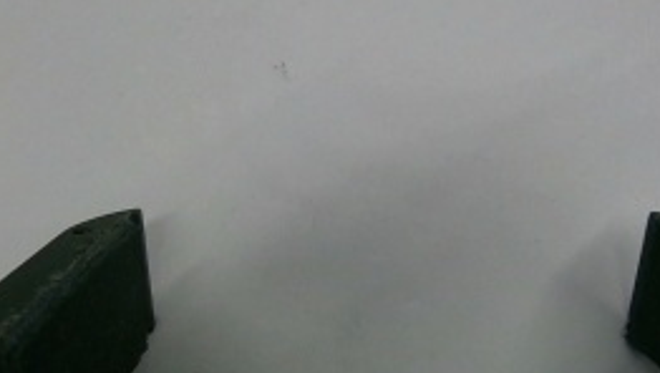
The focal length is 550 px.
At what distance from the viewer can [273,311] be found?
0.336ft

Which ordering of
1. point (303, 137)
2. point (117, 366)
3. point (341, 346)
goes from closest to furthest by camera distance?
point (117, 366) < point (341, 346) < point (303, 137)

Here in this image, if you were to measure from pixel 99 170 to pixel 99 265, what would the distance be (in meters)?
0.051

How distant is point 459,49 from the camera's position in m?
0.133

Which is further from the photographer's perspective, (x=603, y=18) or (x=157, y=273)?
(x=603, y=18)

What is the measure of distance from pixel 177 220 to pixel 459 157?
6.1cm

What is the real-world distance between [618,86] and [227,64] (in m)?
0.092

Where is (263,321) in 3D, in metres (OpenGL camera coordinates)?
(-0.012, -0.025, -0.102)

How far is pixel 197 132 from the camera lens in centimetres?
12.3

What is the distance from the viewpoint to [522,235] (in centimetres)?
10.8

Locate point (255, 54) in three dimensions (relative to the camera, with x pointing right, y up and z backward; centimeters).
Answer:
(-1.8, 3.2, -13.3)

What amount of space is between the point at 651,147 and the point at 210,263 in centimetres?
9.7

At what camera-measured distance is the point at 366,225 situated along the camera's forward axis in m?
0.110

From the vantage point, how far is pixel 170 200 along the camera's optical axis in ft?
0.376

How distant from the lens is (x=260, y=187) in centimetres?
11.5

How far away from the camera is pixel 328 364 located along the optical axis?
97mm

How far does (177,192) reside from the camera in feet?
0.379

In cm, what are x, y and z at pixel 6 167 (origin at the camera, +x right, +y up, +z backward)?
(-7.0, 0.4, -12.0)

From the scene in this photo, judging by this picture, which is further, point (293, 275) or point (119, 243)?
point (293, 275)

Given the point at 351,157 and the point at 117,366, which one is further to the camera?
the point at 351,157

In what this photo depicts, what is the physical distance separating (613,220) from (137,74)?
0.111m

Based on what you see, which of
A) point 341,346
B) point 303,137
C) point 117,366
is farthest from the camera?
point 303,137

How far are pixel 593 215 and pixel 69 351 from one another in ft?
0.318
